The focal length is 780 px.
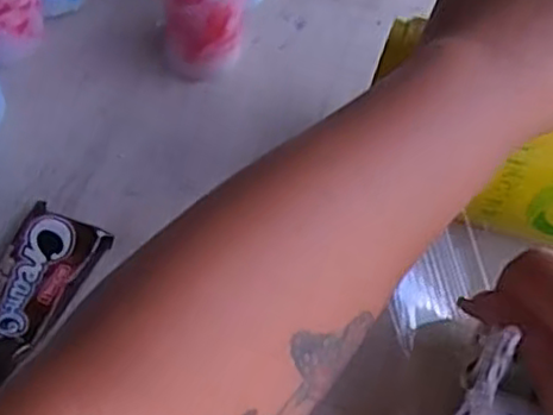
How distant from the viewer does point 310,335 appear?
0.825 feet

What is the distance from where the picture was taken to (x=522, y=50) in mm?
333

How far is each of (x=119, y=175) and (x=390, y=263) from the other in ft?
0.73

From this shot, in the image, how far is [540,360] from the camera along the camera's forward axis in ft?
1.06

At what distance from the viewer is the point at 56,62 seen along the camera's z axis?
506 millimetres

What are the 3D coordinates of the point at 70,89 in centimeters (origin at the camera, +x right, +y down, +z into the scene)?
(-13.3, -7.5, 49.4)

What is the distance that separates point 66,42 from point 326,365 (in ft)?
1.13

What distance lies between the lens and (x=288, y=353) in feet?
0.80

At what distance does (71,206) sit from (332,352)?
22.8 cm

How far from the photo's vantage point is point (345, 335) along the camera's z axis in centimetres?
26.7

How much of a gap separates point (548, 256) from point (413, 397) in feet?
0.29

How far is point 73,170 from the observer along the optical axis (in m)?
0.46

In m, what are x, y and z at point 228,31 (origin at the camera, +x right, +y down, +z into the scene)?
(-0.032, -0.104, 0.484)

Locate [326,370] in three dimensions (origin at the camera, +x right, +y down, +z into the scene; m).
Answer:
(0.015, 0.055, 0.262)

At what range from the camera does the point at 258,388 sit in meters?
0.23

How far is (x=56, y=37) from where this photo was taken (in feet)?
1.72
